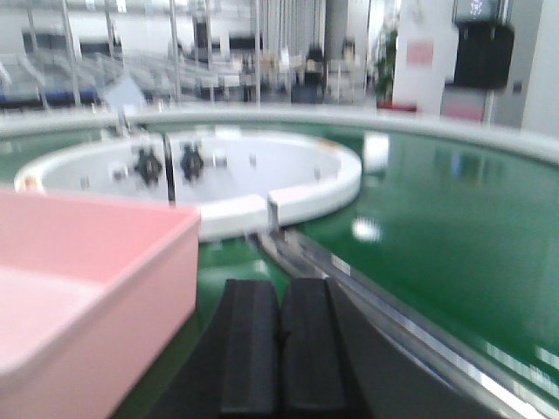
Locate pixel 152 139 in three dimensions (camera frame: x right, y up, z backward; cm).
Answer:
(-30.5, 13.7, -104.7)

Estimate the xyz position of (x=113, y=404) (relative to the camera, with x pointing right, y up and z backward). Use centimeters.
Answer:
(-12.3, -15.6, -32.5)

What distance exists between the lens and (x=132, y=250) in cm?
44.9

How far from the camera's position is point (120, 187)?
0.998 metres

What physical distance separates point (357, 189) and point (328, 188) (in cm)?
9.5

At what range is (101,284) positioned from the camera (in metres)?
0.470

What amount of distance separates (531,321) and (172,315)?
34.8cm

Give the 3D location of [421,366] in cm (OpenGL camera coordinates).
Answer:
(2.6, -3.1, -8.0)

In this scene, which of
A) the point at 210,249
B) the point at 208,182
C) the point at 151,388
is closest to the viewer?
the point at 151,388

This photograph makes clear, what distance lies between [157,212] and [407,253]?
329mm

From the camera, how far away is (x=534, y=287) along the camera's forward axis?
49.2 cm

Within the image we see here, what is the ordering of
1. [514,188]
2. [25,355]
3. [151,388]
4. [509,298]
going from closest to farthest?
[25,355] < [151,388] < [509,298] < [514,188]

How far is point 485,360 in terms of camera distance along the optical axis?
1.251 feet

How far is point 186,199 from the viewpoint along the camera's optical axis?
1111 mm

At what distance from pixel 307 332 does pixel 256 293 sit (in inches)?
0.85

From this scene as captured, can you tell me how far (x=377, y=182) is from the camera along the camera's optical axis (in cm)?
87.7

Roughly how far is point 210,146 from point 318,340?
41.05 inches

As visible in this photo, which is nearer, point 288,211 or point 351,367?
point 351,367

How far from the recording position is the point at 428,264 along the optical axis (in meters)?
0.547

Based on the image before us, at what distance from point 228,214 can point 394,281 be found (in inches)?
9.21

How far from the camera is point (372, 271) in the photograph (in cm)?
53.0

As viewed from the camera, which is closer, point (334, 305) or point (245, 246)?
point (334, 305)

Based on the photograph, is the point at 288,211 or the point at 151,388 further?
the point at 288,211
